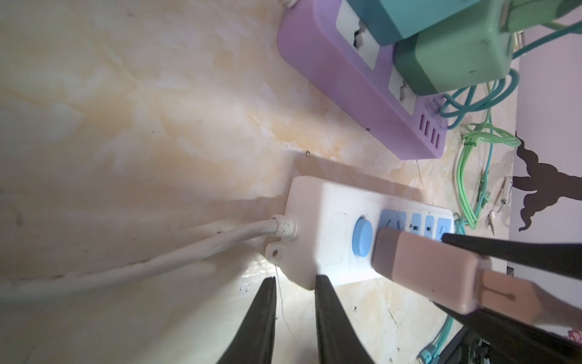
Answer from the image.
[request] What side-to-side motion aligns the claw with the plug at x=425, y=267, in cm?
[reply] right by 6.5 centimeters
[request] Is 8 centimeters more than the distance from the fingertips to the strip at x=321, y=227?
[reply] yes
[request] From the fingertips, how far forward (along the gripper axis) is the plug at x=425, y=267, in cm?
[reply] 0.8 centimeters
